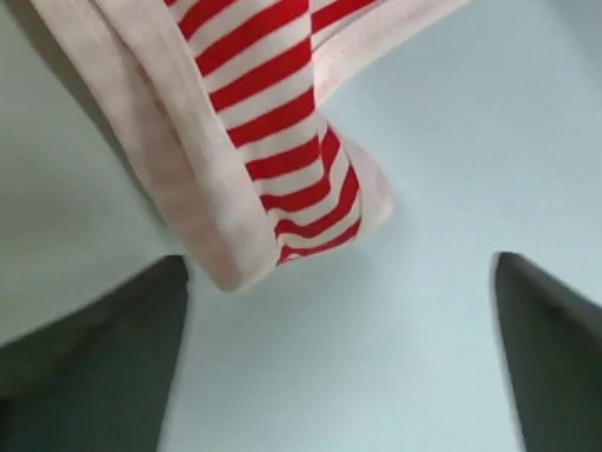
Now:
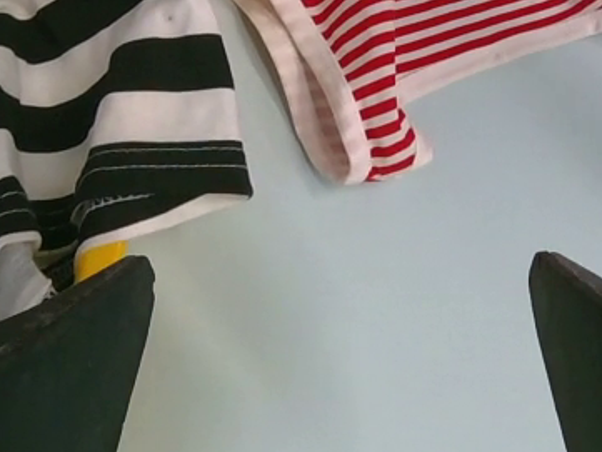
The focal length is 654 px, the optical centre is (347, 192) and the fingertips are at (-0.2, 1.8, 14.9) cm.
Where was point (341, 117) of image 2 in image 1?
[211, 183]
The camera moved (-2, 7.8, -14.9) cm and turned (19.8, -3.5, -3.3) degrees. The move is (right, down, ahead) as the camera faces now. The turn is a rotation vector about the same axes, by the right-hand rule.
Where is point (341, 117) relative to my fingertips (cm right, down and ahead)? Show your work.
Same point in image 1: (211, 183)
Lens distortion: small
Corrected for the turn = (211, 183) rotated by (-19.8, 3.5, 3.3) degrees = (240, 409)
Disparity in y = 409 - 117 = 292 px
Pixels from centre = 409 - 192 = 217 px
Depth = (focal length * move down - pixels from centre * move ahead) / disparity = (654 * 7.8 - 217 * (-14.9)) / 292 = (5101.2 - (-3233.3)) / 292 = 8334.5 / 292 = 28.5 cm
Right of the camera = (x - centre x) * depth / focal length = (341 - 347) * 28.5 / 654 = -0.3 cm
Down from the camera = (y - centre y) * depth / focal length = (117 - 192) * 28.5 / 654 = -3.3 cm
From the fingertips = (right, down, depth) - fingertips = (-0.3, -3.3, 28.5) - (-0.2, 1.8, 14.9) = (-0.1, -5.1, 13.6) cm
Between the fingers? no
